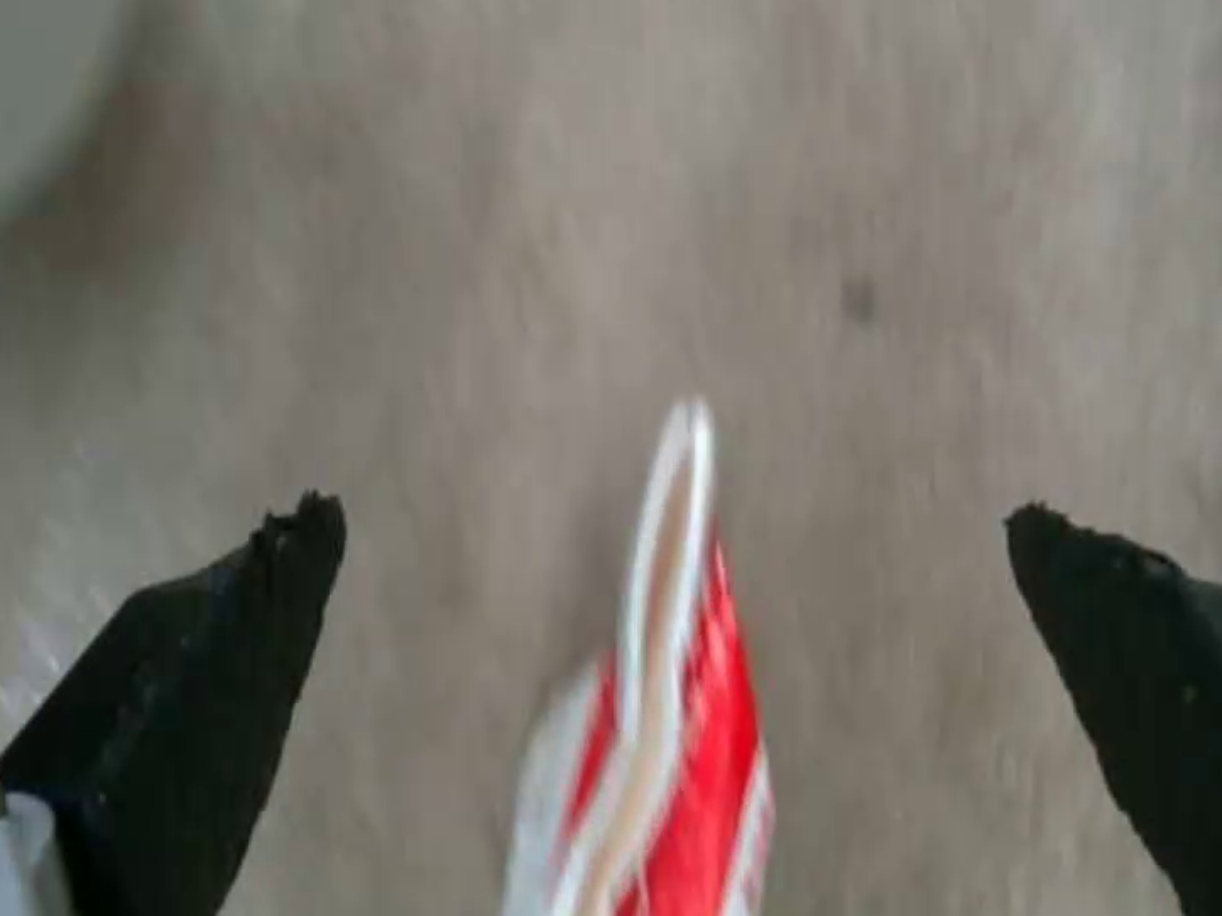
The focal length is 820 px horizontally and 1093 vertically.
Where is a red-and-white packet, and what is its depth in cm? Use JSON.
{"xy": [644, 791], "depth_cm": 19.4}
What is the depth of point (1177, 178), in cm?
29.6
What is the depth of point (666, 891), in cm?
23.6
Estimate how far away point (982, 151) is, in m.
0.304
